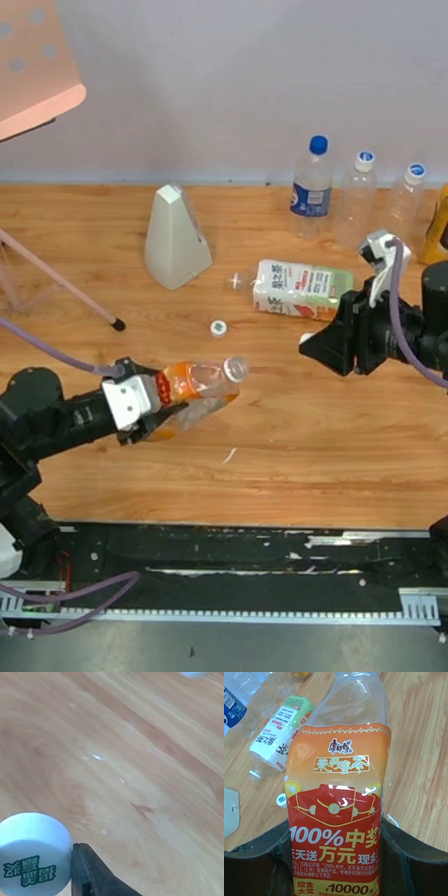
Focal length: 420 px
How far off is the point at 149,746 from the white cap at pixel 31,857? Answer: Looks like 31.2 centimetres.
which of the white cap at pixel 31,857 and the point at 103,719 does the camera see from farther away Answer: The farther one is the point at 103,719.
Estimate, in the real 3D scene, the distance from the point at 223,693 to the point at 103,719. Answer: It comes to 12.0 centimetres.
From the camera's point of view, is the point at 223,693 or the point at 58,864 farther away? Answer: The point at 223,693 sits farther back.
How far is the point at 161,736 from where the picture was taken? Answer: 43.2 centimetres.
